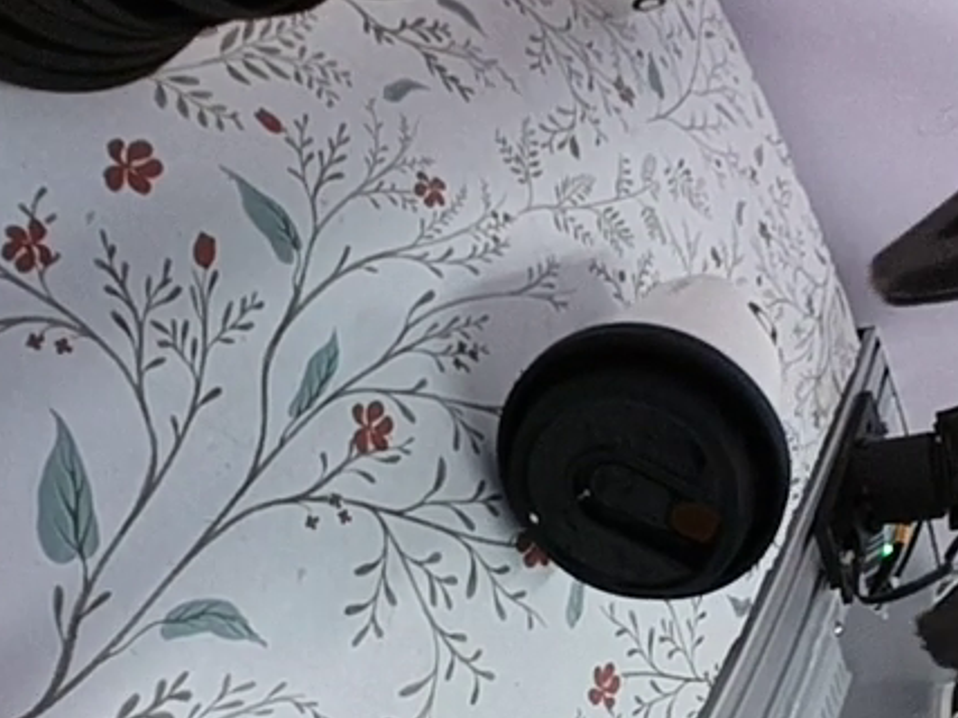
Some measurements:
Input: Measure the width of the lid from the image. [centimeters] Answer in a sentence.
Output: The lid is approximately 8.5 cm in width.
